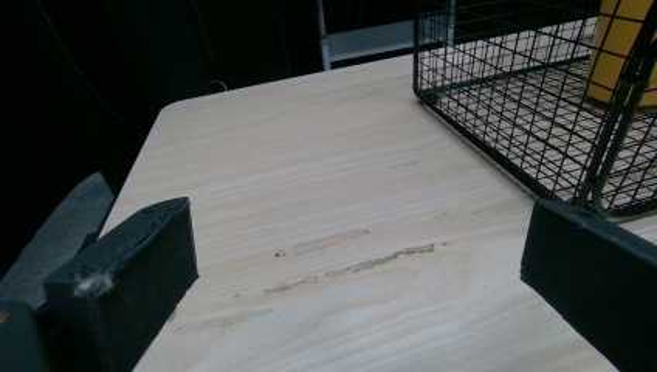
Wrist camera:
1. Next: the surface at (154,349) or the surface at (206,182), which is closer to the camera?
The surface at (154,349).
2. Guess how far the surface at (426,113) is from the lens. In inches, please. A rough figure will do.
13 in.
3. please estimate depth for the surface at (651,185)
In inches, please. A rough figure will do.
8 in.
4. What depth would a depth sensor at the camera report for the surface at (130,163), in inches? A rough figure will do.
53 in.
